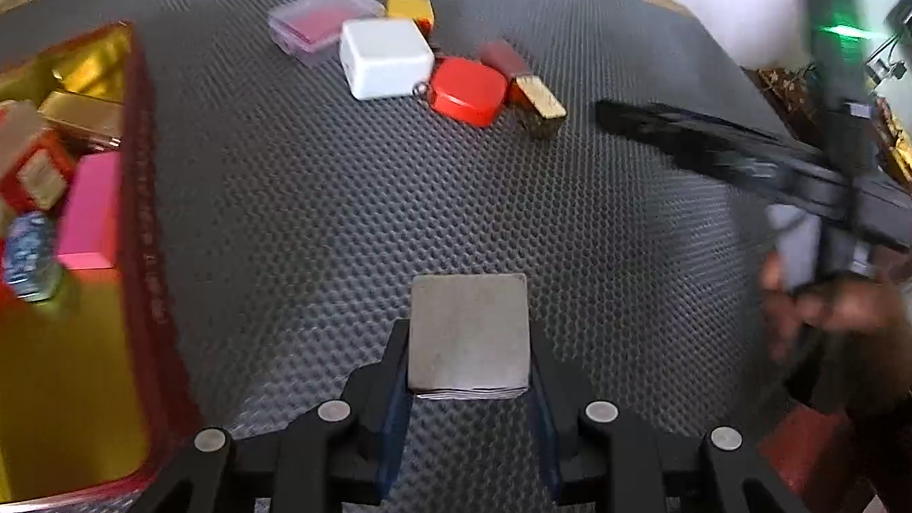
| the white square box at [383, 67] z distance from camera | 23 cm |
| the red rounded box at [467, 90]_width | 5 cm |
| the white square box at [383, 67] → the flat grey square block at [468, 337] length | 18 cm |
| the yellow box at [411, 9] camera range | 26 cm |
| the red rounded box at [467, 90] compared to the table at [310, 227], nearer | the table |
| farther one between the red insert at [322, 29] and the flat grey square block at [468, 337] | the red insert |
